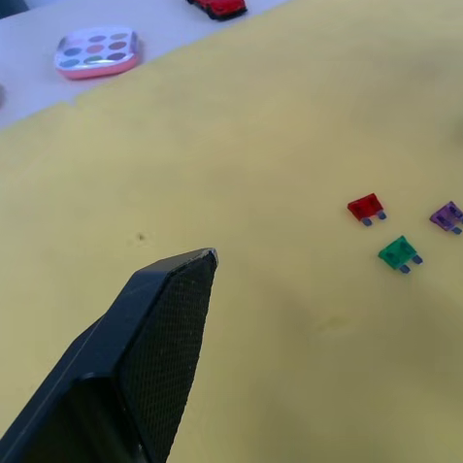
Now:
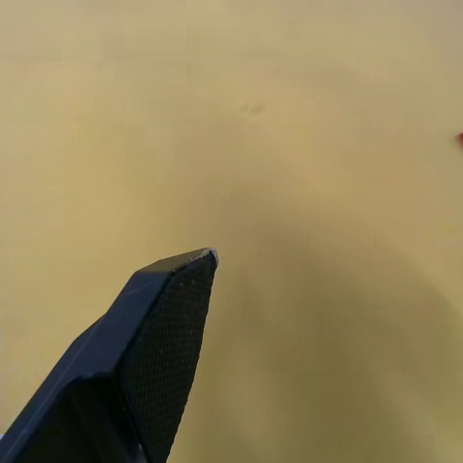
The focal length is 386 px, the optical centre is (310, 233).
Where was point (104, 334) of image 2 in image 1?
on the gripper
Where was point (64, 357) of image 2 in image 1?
on the gripper
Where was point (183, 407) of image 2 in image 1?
on the gripper
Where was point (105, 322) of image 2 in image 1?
on the gripper
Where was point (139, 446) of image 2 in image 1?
on the gripper
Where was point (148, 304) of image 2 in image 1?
on the gripper
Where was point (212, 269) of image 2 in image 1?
on the gripper
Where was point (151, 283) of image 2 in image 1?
on the gripper
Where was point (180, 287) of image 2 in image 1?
on the gripper
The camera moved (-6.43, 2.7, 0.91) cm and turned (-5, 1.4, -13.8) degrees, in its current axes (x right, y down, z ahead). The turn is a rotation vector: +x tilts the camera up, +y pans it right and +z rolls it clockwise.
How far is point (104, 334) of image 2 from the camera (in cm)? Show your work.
Same point in image 1: it moves with the camera, so can't triangulate
Depth by eye ~ 6.1 cm
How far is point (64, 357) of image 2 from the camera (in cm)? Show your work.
Same point in image 1: it moves with the camera, so can't triangulate
Depth by eye ~ 5.9 cm
